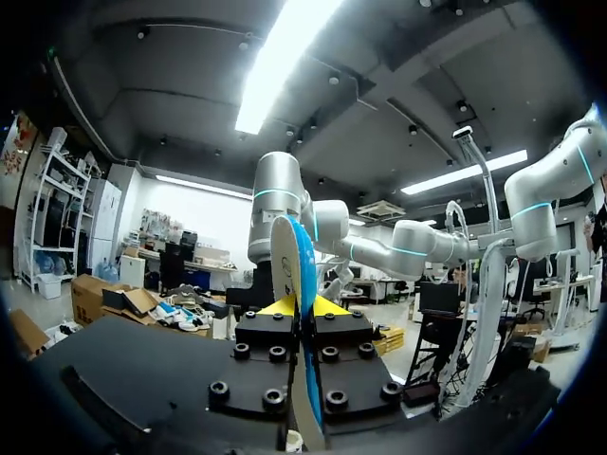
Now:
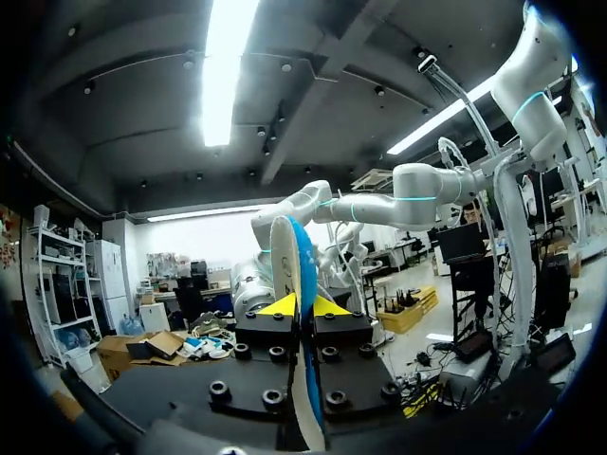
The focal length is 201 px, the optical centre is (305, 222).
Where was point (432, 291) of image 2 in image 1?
[400, 333]
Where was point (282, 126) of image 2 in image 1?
[311, 133]
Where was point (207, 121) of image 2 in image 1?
[243, 106]
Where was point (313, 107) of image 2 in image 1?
[346, 126]
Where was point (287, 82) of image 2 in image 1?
[330, 95]
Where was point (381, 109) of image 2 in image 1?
[409, 147]
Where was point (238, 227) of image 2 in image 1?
[239, 213]
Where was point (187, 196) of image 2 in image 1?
[200, 168]
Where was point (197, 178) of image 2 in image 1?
[215, 154]
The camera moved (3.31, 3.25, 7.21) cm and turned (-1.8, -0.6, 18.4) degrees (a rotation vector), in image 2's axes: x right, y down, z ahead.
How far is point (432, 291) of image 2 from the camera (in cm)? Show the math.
In image 1: (400, 333)
Lens distortion: too large to triangulate
Depth ≈ 218.2 cm
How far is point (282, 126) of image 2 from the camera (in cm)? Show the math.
In image 1: (311, 133)
Lens distortion: too large to triangulate
Depth ≈ 295.5 cm
